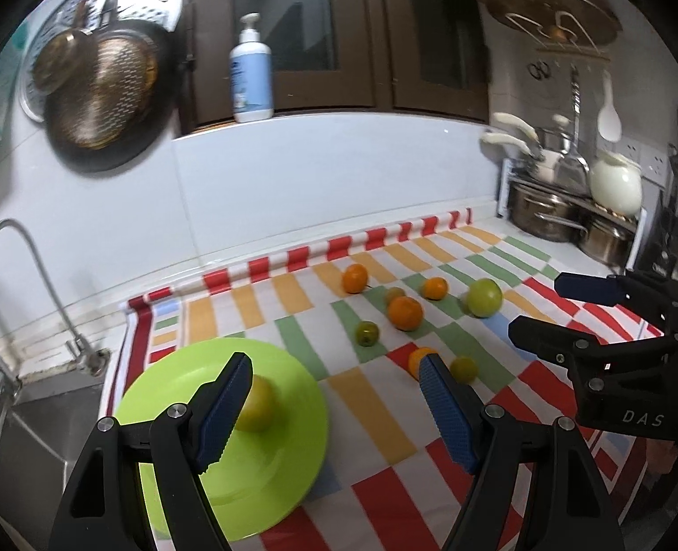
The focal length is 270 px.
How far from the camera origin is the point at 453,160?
20.72 inches

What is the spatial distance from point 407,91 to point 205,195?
0.457 meters

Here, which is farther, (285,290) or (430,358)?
(285,290)

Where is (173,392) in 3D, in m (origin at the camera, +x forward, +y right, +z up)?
(0.229, -0.174, -0.122)

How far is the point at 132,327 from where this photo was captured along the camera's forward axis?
33.4 centimetres

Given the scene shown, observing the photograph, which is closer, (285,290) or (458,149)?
(285,290)

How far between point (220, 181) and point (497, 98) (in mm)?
741

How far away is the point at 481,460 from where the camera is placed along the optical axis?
0.053 meters

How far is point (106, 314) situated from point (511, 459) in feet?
1.675

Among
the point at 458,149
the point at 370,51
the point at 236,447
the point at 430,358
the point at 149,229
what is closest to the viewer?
the point at 430,358

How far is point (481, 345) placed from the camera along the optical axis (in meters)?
0.275

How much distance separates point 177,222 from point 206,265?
0.084 meters

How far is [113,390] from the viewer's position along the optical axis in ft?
0.749

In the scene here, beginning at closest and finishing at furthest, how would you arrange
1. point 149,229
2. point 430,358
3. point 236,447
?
point 430,358, point 236,447, point 149,229

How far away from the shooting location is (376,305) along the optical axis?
357 mm

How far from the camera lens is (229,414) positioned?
0.261 ft

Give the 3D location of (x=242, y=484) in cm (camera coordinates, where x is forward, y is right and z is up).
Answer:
(15.5, -7.5, -16.1)

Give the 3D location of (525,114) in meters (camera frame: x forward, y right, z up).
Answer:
(0.555, 0.546, 0.478)

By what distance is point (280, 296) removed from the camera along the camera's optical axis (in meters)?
0.388

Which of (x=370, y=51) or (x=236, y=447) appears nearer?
(x=236, y=447)

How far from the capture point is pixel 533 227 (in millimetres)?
540

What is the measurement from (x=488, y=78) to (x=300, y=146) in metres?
0.618

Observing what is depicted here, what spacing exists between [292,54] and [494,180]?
0.576 m
